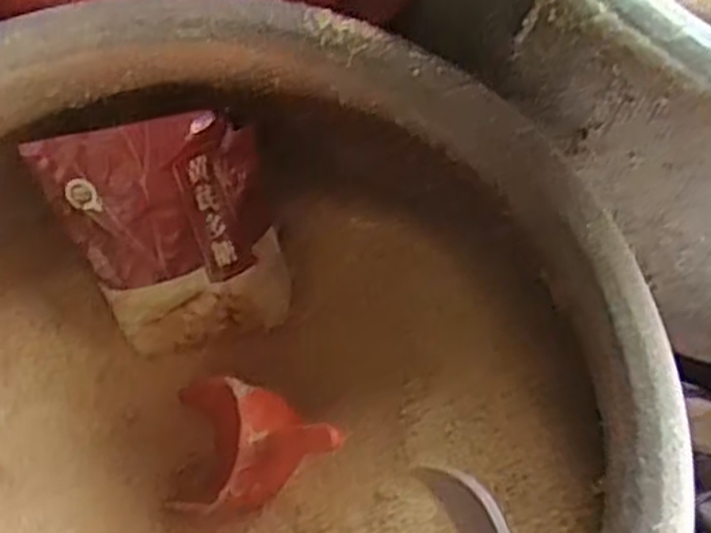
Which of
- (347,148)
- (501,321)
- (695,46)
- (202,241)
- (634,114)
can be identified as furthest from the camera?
(347,148)

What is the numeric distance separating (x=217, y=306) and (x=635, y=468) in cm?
47.3

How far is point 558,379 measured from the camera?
776 mm

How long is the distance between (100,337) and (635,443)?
58.6 cm

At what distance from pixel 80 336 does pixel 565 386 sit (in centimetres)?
52.0

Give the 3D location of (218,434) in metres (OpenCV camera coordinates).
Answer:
(-0.151, 0.187, 1.003)

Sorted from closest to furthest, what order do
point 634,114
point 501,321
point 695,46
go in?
point 695,46
point 634,114
point 501,321

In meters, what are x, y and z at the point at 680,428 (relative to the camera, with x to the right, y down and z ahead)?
(0.231, 0.115, 0.650)

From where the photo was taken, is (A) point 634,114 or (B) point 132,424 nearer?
(A) point 634,114

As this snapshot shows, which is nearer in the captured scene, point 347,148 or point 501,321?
point 501,321

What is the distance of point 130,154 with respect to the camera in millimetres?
862

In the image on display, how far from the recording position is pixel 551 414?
0.775m

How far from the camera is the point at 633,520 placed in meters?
0.620

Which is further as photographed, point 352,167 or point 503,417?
point 352,167

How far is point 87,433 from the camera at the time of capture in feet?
3.186

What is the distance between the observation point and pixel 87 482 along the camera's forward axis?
93.9 cm

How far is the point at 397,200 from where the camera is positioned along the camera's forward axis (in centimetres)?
98.6

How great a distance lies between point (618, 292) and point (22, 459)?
60.5 centimetres

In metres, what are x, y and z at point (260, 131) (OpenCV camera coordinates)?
(-0.110, -0.156, 1.048)

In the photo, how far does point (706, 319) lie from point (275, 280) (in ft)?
1.499

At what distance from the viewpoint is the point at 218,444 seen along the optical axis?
1.005 meters

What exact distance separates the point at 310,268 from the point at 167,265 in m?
0.167

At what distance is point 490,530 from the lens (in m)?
0.363
